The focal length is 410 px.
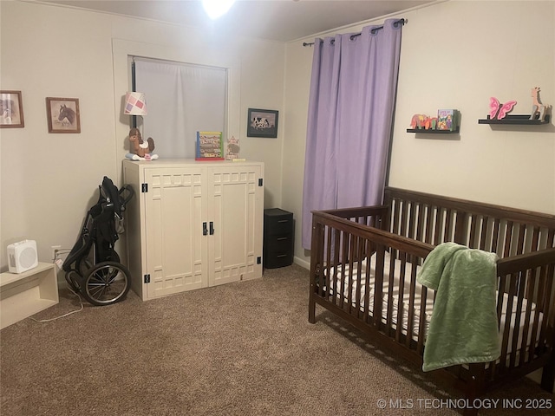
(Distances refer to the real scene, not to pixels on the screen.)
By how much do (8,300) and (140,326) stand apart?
0.96 metres

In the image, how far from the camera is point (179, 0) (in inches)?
115

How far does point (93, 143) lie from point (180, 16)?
1.26m

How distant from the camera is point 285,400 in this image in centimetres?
213

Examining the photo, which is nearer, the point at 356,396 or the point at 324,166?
the point at 356,396

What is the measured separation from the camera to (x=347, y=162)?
3457mm

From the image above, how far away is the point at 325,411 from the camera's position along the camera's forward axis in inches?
81.2

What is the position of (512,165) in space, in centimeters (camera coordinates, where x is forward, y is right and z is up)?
(242, 138, 25)

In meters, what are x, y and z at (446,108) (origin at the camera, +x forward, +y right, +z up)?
(2.78, 1.14, 0.67)

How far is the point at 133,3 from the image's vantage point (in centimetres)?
306

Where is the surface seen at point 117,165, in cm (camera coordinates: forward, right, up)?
(354, -137, 36)

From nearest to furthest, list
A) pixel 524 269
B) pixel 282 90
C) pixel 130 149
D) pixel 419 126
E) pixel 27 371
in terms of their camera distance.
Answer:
pixel 524 269
pixel 27 371
pixel 419 126
pixel 130 149
pixel 282 90

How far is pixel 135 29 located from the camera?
344 cm

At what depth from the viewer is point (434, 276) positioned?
6.27 ft

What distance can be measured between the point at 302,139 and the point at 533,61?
7.22 feet

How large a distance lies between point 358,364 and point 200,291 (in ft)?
5.05

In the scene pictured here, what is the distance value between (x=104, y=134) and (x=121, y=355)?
186 centimetres

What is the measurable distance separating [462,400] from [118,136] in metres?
3.14

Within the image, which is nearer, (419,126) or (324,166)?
(419,126)

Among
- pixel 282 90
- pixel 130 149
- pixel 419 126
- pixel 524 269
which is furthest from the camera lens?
pixel 282 90

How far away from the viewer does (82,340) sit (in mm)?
2654

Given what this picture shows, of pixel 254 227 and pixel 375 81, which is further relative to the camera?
pixel 254 227

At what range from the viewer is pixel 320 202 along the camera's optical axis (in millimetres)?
3764
